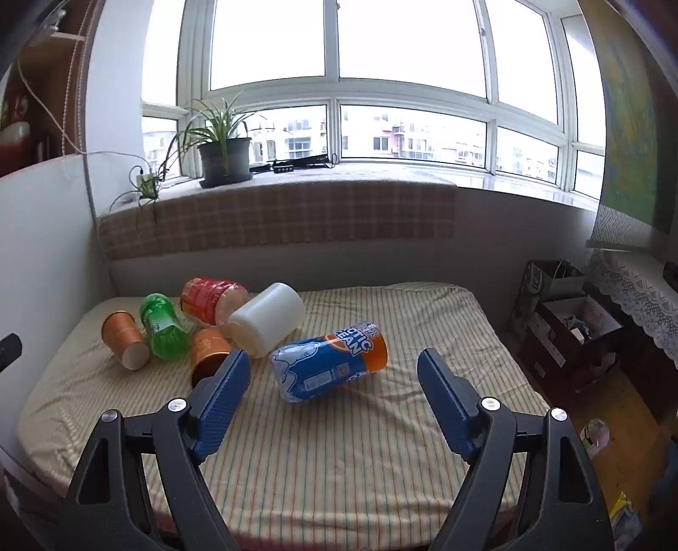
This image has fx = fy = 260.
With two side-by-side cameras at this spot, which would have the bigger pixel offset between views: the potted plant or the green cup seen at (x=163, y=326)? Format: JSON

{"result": "the green cup"}

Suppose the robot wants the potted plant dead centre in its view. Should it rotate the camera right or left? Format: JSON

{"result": "left"}

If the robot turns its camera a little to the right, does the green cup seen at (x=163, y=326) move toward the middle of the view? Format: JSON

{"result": "no"}

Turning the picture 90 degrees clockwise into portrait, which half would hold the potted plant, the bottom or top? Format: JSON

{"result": "top"}

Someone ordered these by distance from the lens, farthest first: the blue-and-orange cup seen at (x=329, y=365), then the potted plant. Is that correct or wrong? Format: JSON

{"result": "wrong"}

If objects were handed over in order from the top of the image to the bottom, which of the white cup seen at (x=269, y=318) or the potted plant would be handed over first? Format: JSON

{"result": "the potted plant"}

